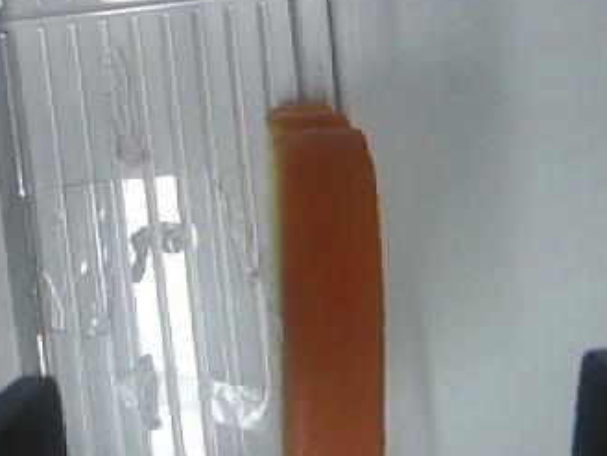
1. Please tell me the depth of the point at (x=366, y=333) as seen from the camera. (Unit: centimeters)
19.1 centimeters.
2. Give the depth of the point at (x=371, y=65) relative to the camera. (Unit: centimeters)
30.8 centimeters.
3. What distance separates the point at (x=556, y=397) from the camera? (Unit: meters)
0.316 meters.
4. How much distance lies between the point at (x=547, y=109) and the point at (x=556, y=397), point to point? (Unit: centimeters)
9.7 centimeters.
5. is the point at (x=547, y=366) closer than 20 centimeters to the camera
Nope.
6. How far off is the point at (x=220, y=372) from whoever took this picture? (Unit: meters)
0.326 meters.
